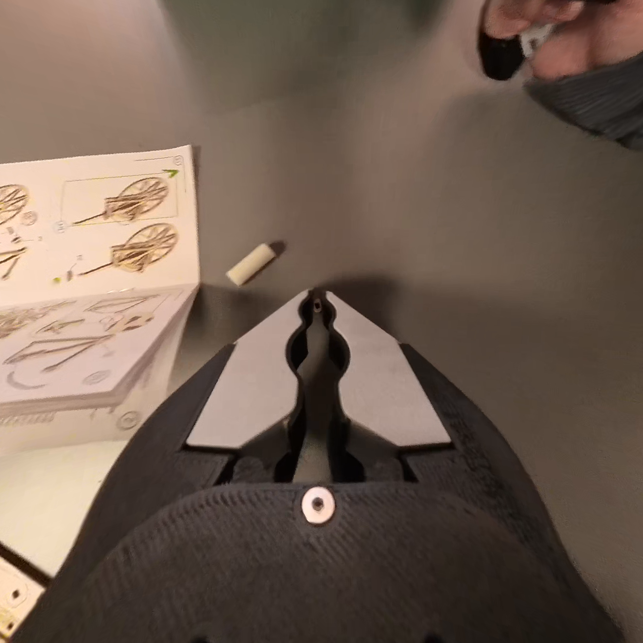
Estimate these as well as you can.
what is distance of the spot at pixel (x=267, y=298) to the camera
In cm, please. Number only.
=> 15.4
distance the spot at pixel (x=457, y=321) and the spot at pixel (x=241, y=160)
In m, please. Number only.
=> 0.164
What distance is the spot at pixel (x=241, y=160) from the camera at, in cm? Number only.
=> 16.9
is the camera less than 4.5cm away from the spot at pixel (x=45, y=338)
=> No.
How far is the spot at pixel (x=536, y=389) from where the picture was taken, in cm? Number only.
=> 14.9
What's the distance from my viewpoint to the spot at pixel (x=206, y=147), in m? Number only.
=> 0.170
